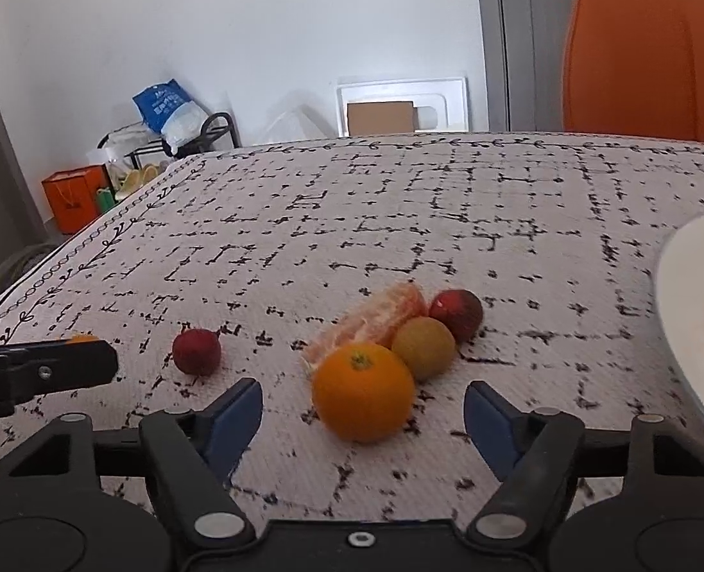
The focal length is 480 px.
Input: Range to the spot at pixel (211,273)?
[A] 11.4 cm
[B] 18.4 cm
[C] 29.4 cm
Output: C
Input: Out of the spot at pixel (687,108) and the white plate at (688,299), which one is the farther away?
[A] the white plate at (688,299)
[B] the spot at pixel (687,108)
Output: B
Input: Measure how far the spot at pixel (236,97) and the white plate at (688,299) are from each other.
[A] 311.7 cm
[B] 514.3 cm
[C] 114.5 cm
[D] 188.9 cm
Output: D
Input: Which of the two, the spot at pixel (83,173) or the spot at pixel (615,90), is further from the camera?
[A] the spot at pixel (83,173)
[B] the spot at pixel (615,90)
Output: A
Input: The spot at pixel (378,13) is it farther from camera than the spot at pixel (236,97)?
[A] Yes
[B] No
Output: B
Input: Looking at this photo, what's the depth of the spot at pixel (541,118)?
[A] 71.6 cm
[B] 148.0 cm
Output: B
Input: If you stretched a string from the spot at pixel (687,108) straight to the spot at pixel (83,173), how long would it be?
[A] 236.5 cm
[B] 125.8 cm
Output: A
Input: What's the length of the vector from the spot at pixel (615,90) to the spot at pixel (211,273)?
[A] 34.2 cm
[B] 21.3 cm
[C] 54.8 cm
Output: C
